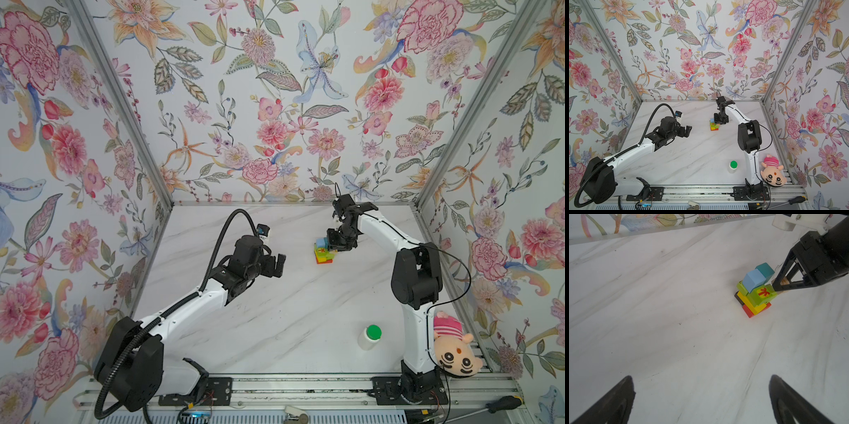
The separation between the fingertips and the green red-marked cube at [762, 293] measures 0.227 m.
